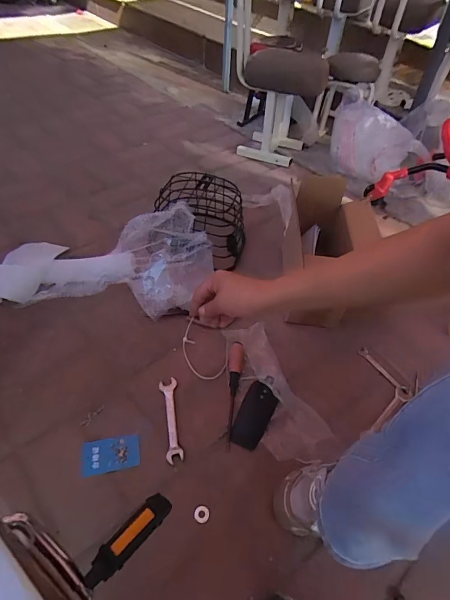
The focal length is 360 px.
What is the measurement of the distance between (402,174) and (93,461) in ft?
3.366

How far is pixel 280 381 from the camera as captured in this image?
67.4 cm

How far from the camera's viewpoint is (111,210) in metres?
1.016

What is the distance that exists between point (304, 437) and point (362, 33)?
1584mm

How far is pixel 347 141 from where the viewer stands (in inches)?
43.10

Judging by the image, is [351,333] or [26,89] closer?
[351,333]

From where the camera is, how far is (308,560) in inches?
20.22

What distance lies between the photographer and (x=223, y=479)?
580mm

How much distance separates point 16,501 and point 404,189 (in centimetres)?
121.9

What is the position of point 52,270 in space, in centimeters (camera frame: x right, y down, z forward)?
(-37.9, -6.4, 80.1)

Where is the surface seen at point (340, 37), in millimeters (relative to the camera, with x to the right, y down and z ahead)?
(442, -1003, 1394)

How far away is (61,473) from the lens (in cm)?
56.8

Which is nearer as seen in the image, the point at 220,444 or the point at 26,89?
the point at 220,444

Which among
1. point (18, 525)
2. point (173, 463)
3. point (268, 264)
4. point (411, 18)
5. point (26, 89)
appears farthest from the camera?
point (26, 89)

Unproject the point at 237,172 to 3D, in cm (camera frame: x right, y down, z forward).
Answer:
(4.4, -44.2, 126.5)

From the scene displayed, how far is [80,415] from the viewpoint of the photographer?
632mm

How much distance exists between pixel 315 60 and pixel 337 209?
628 mm

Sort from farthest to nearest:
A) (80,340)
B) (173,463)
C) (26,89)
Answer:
(26,89) > (80,340) > (173,463)

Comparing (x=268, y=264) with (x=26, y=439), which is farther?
(x=268, y=264)

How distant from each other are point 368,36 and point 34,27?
73.84 inches

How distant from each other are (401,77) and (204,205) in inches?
41.81

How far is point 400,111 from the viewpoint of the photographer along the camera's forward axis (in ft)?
4.308

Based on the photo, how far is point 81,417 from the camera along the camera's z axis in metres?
0.630
